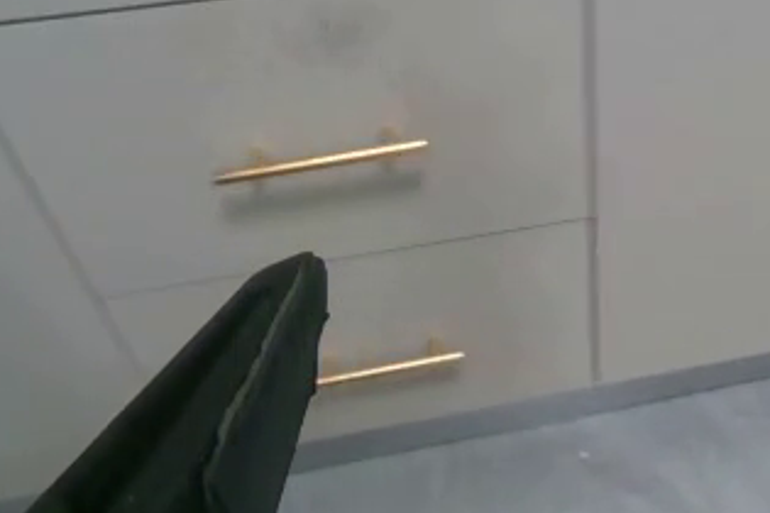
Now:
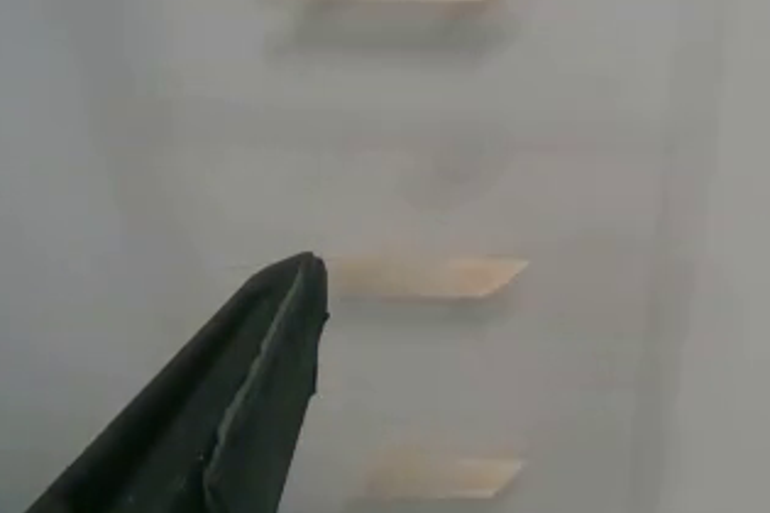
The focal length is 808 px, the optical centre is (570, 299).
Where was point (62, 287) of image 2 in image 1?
out of view
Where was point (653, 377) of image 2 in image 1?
[585, 224]
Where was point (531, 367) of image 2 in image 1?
[461, 241]
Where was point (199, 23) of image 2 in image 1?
out of view
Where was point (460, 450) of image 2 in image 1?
[404, 344]
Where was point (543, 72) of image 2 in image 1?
out of view
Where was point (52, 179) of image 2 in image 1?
out of view
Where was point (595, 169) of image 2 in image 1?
[490, 13]
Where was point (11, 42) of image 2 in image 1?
out of view
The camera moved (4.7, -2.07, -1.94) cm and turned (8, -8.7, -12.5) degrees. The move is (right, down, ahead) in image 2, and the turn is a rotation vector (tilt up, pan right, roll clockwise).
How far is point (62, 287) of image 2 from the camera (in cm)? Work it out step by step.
Match in image 1: out of view, so can't triangulate
Depth ≈ 67.0 cm
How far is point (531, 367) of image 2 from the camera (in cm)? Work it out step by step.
Match in image 1: (461, 241)
Lens distortion: small
Without the rotation = (461, 241) rotated by (-8, 8.7, 12.5) degrees = (586, 345)
Parallax in x = 586 − 531 = 55 px
Pixels from centre = 586 − 570 = 16 px
Depth = (focal length × move right − pixels from centre × move ahead) ÷ parallax = (808 × 4.7 − 16 × (-1.94)) ÷ 55 = (3797.6 − (-31.04)) ÷ 55 = 3828.64 ÷ 55 = 69.6 cm
